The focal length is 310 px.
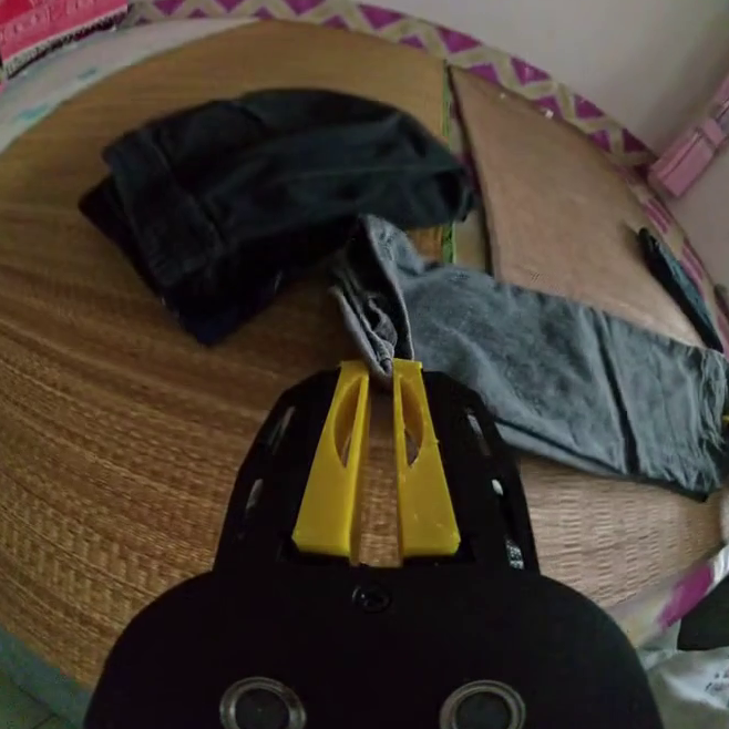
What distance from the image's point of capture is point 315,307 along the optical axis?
301 millimetres

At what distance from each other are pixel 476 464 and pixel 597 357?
1.452ft

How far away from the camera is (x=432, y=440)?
0.086 metres

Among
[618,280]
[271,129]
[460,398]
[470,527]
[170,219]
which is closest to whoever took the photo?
[470,527]

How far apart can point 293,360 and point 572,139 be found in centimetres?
171.1

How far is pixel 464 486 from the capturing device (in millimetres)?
72

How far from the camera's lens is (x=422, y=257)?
34.9 centimetres

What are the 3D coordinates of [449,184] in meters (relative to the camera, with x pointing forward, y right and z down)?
(0.351, 0.106, -0.230)

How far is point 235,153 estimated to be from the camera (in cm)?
23.5

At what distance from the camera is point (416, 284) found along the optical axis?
32.8 cm

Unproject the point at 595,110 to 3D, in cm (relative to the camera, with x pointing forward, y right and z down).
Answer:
(115.1, 135.9, -153.0)

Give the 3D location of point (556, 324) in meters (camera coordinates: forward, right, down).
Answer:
(0.387, 0.270, -0.056)

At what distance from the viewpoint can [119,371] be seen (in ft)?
0.741

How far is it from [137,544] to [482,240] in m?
0.543

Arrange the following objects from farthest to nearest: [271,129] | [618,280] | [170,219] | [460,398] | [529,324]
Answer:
[618,280] > [529,324] > [271,129] > [170,219] > [460,398]

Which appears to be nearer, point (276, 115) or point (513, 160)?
point (276, 115)

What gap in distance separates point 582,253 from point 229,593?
0.711 metres

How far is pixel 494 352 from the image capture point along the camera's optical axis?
1.095ft

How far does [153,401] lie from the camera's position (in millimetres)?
226

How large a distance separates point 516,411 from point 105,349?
16.11 inches

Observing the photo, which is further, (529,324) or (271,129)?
(529,324)

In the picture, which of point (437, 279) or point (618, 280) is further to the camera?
point (618, 280)

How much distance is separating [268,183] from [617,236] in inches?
35.56
